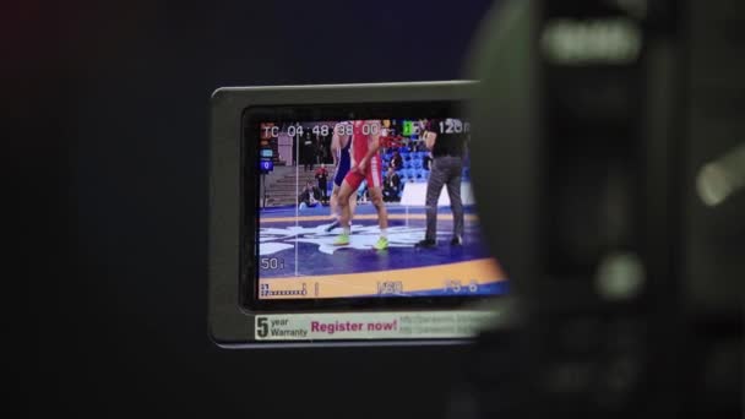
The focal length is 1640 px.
> Less than 60 centimeters between the lens and the lcd screen bezel at column 255, row 199?
A) No
B) Yes
B
> I'm checking: pixel column 348, row 126 further than 20 centimeters from the camera?
A) Yes
B) No
A
> Guess how far pixel column 342, row 264 is from the lens.
A) 136.3 centimeters
B) 72.7 centimeters
C) 20.7 centimeters
D) 38.8 centimeters
D
> If I'm looking through this camera, how far away is pixel column 574, row 66?
A) 11.7 centimeters
B) 63.9 centimeters
C) 20.7 centimeters
D) 36.3 centimeters
C
> Does the gap between the lens and pixel column 360, row 83 exceed 20 centimeters?
A) Yes
B) No
A
